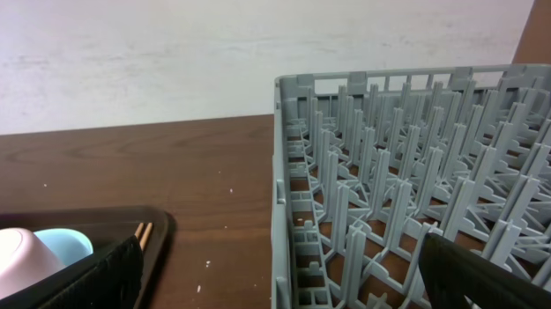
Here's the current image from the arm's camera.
Calculate the distance from the spot at x=102, y=226 to the spot at x=13, y=180.
1) 110.4cm
2) 23.5cm
3) 50.9cm
-> 2
Is the spot at x=241, y=276 nearer to the point the photo was taken from than the spot at x=434, y=73?
1) Yes
2) No
-> 1
Which lies at a shorter distance from the camera: the spot at x=431, y=158 or the spot at x=102, y=226?
1) the spot at x=431, y=158
2) the spot at x=102, y=226
-> 1
Is distance camera to the spot at x=476, y=61 smaller than 90cm?
1) No
2) Yes
-> 2
